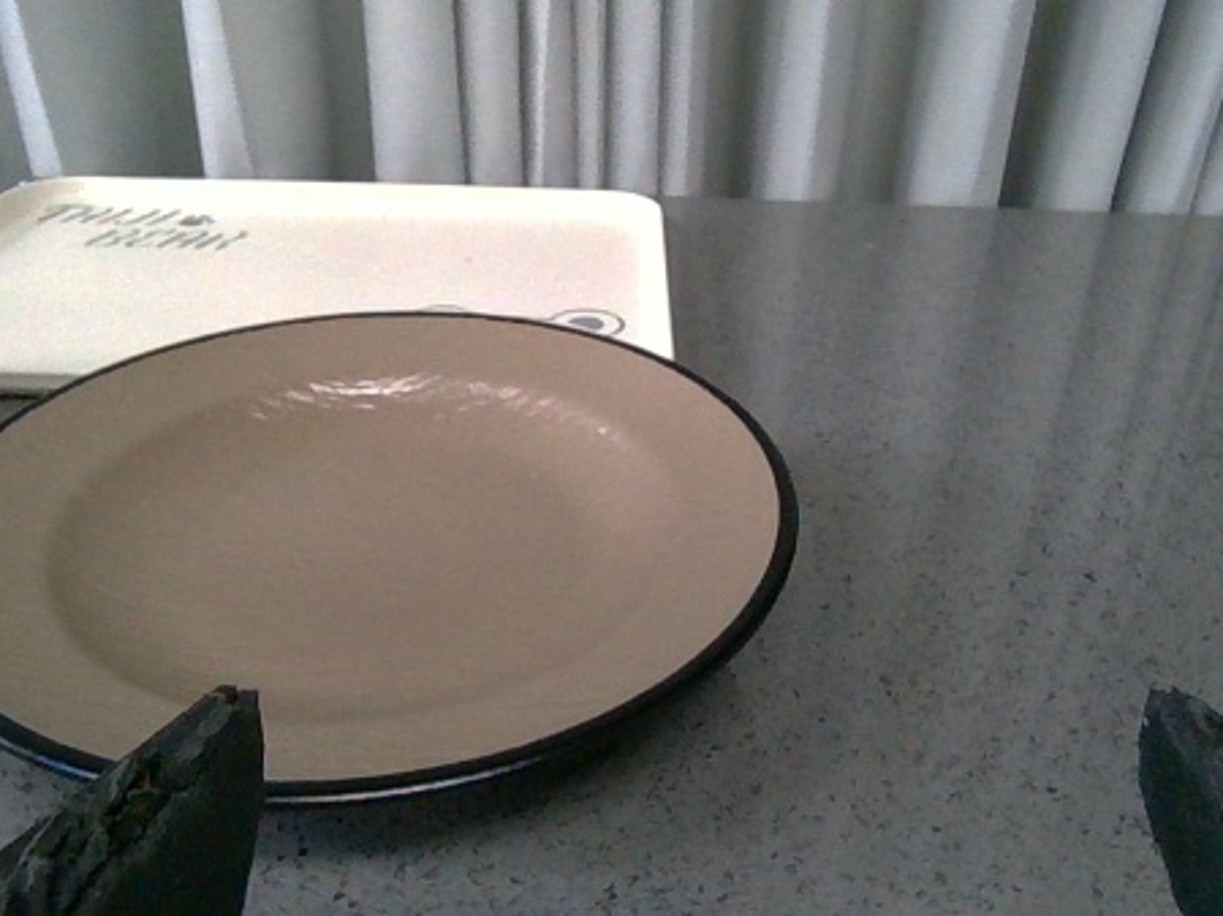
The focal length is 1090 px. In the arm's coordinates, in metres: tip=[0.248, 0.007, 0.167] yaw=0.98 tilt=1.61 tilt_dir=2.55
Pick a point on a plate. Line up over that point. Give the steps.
Plate: pixel (460, 534)
Spot straight below the gripper: below the image
Offset right in the image ~ -0.050 m
Offset up in the image ~ 0.201 m
Image right, in the arm's axes = (cos(yaw), sin(yaw)) = (cos(0.98), sin(0.98)) = (0.557, 0.830)
Image up, in the arm's axes = (-sin(yaw), cos(yaw)) = (-0.830, 0.557)
Move = offset right * image right + offset up * image up = -0.050 * (0.557, 0.830) + 0.201 * (-0.830, 0.557) = (-0.195, 0.070) m
New position = tip + move = (0.248, 0.007) + (-0.195, 0.070) = (0.053, 0.077) m
Distance to move = sqrt((-0.195)**2 + 0.070**2) = 0.207 m
Lined up before the move (within 0.02 m)? 0.207 >= 0.02, so no
